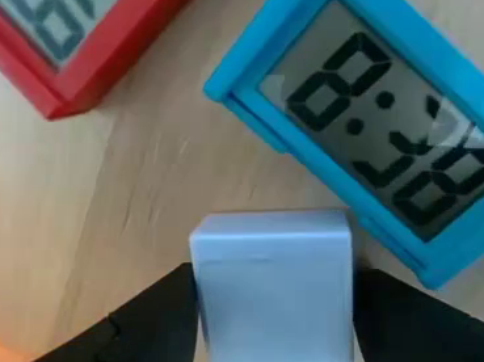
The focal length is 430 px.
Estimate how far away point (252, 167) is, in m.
0.089
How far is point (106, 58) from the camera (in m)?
0.076
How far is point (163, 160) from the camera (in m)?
0.092
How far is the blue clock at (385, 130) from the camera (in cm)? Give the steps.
Physical size ≈ 3.0 cm
Edges: (333, 190), (457, 49)
Apparent size = sqrt((457 - 333)^2 + (190 - 49)^2) = 188 px
Depth = focal length * physical size / apparent size = 430 * 3.0 / 188 = 6.9 cm
